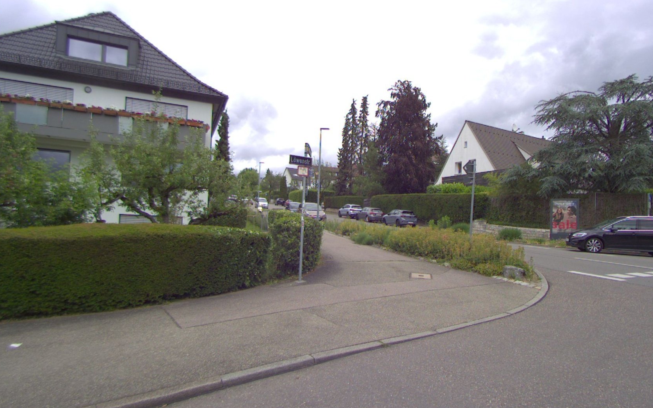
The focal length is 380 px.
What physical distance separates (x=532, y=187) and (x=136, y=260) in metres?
26.9

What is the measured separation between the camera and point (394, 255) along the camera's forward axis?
1201cm

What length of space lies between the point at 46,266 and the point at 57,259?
0.16 meters

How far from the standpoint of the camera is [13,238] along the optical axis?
18.2 feet

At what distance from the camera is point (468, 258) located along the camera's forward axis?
10628mm

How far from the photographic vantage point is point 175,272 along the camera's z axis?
662cm

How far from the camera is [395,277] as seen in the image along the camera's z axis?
27.7ft

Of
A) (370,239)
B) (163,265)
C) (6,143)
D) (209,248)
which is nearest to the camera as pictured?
(163,265)

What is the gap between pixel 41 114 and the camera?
1667 centimetres

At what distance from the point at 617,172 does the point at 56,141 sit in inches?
1157

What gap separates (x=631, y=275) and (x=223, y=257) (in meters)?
9.69

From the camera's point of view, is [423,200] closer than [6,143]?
No

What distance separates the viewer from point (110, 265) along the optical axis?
239 inches

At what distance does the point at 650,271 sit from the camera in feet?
31.7

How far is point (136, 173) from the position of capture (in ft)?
34.4

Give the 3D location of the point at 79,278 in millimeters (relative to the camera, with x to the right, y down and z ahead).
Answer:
(-3699, 1079, 5903)

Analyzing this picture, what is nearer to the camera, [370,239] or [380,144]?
[370,239]

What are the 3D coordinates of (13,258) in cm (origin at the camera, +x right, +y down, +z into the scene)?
(-435, 73, 551)

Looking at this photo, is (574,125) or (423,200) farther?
(423,200)

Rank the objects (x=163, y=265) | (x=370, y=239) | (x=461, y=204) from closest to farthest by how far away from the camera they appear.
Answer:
(x=163, y=265)
(x=370, y=239)
(x=461, y=204)

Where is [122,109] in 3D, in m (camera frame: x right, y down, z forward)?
(-9.02, -4.04, 17.53)

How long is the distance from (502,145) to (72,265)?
143 ft

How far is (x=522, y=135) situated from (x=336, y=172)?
93.5 feet
